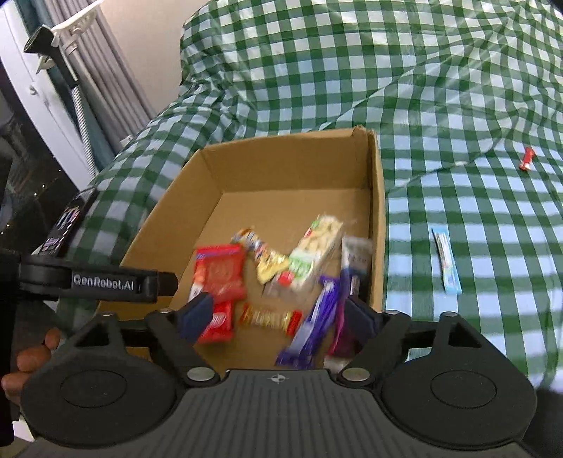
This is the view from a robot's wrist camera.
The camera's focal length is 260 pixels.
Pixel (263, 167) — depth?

approximately 40.1 centimetres

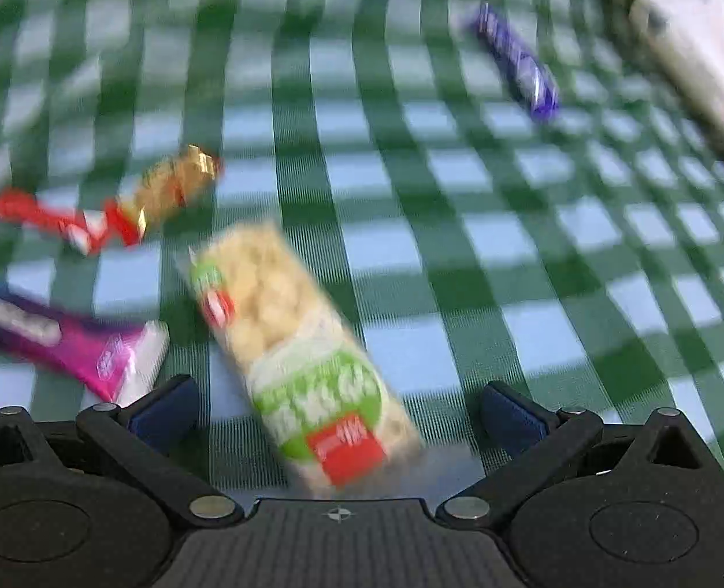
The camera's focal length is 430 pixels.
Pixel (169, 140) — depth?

approximately 23.2 centimetres

